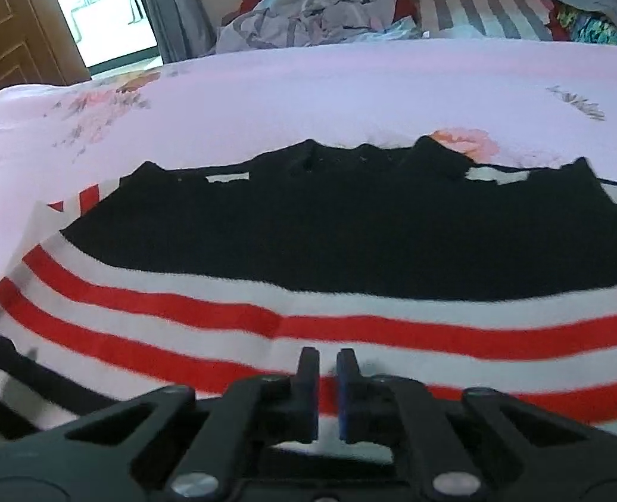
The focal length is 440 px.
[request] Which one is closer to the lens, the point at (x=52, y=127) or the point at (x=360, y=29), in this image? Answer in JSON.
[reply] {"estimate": "point at (x=52, y=127)"}
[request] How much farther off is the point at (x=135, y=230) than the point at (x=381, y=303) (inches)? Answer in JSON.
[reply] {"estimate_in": 3}
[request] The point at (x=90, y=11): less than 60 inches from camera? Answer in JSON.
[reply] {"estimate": false}
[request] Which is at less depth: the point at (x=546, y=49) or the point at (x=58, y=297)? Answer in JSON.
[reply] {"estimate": "point at (x=58, y=297)"}
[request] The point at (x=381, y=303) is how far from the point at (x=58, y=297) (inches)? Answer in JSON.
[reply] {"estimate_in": 8}
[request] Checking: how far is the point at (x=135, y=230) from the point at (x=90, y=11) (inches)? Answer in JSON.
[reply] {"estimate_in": 156}
